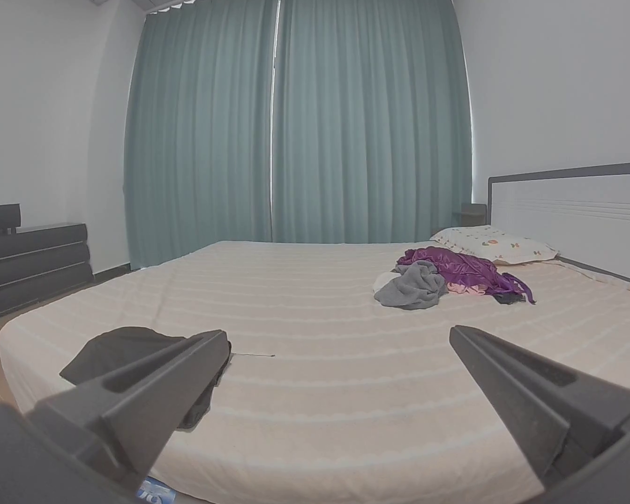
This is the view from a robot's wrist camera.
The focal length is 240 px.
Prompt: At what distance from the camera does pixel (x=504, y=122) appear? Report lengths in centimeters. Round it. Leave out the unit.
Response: 117

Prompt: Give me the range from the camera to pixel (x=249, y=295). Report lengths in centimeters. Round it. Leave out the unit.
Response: 79

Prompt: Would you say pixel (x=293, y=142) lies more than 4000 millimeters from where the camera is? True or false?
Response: False

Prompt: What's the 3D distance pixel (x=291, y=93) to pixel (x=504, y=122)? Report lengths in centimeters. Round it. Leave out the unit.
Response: 163

